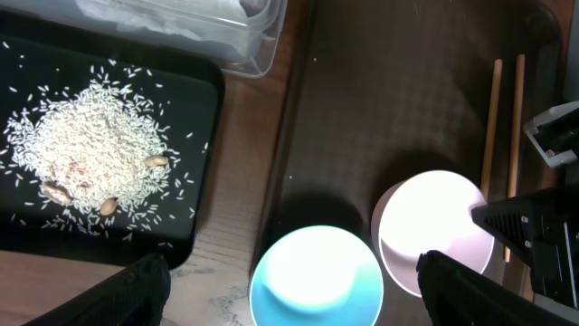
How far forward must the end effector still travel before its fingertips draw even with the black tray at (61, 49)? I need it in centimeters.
~21.9 cm
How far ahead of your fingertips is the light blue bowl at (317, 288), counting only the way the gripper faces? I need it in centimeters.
~14.0 cm
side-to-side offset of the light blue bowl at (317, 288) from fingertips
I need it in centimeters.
right by 2.6 cm
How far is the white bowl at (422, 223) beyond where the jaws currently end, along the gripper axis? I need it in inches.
~7.2 in
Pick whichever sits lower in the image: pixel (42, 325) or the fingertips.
pixel (42, 325)
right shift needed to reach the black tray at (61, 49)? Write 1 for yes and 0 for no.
0
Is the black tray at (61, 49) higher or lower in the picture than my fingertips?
higher
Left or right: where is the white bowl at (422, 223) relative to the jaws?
right
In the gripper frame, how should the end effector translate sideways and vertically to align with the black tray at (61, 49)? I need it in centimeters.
left by 21.5 cm, then up by 4.8 cm
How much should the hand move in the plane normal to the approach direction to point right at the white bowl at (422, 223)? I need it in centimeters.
right by 14.0 cm, then down by 12.3 cm
